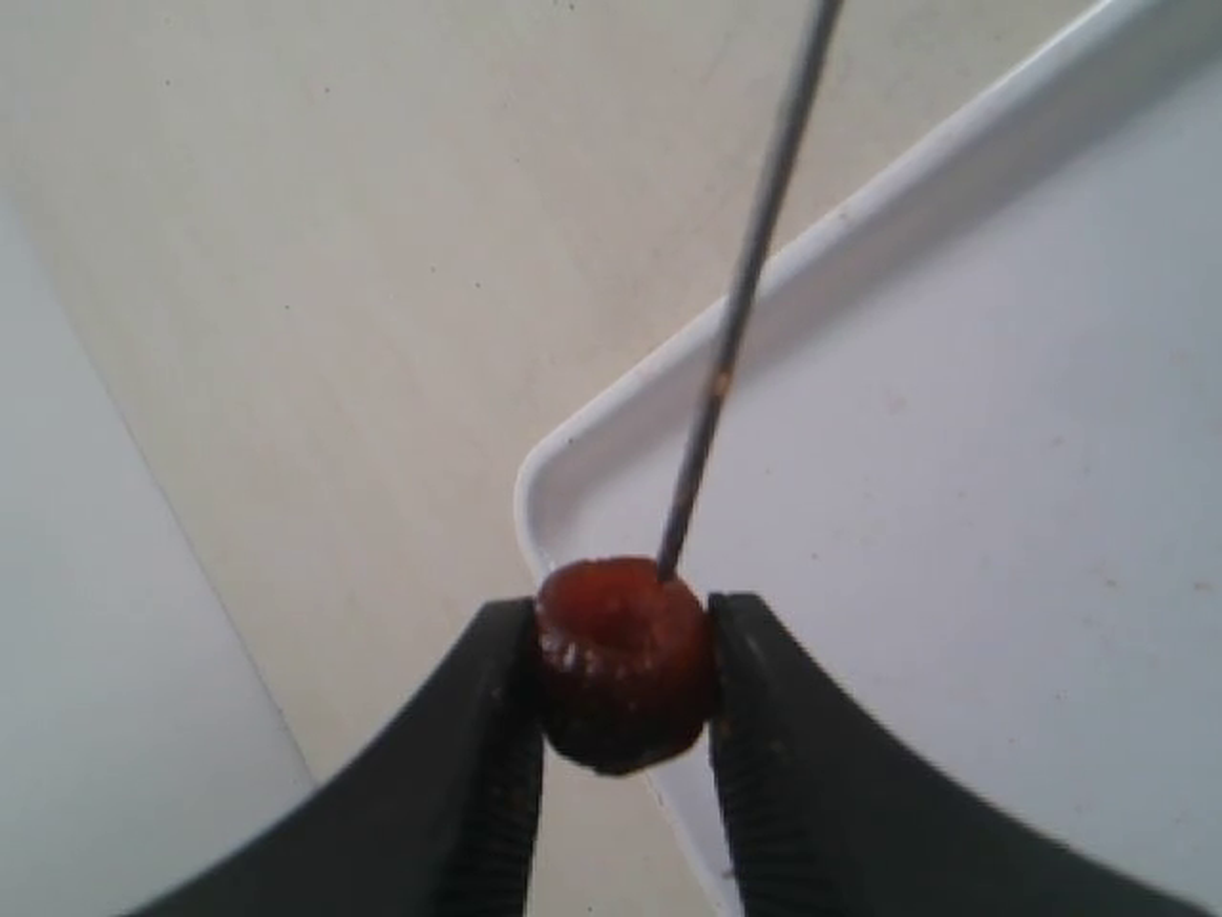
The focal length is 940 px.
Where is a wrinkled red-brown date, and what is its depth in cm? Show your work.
Position in the image: (625, 639)
Endpoints: (620, 558), (632, 769)
Size in pixels = √((632 - 620)² + (769 - 558)²) = 211 px
Physical size ≈ 2.4 cm
Distance = focal length × physical size / size in pixels = 940 × 2.4 / 211 = 10.7 cm
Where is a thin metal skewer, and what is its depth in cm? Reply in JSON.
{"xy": [791, 125], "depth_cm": 21.0}
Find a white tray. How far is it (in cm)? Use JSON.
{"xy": [965, 486], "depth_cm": 20.5}
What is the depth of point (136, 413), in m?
0.459
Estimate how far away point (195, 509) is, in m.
0.442
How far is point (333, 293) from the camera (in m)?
0.337
